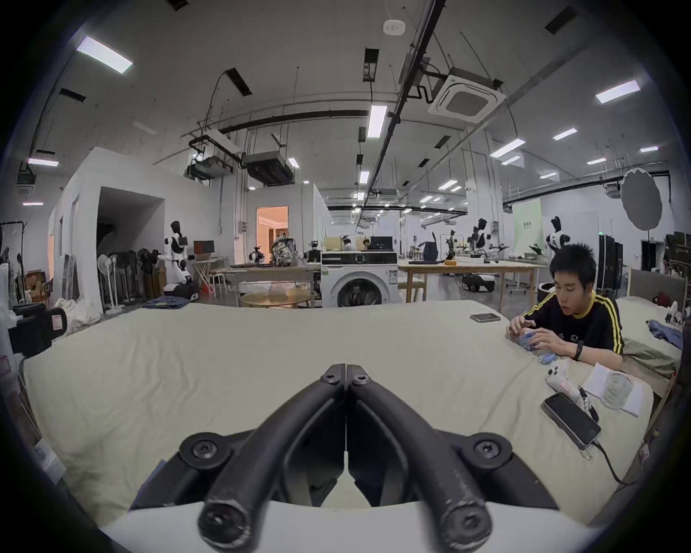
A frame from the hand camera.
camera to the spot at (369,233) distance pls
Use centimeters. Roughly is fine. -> 853 centimeters from the camera.
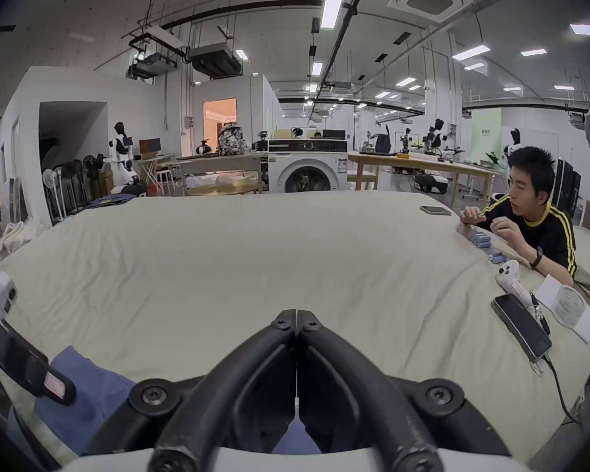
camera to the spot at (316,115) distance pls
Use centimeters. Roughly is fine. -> 732 centimeters from the camera.
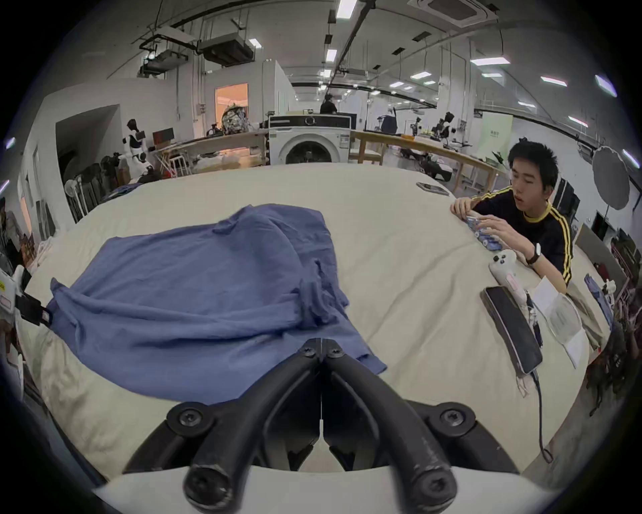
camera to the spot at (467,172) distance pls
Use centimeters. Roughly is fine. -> 381 centimeters from the camera.
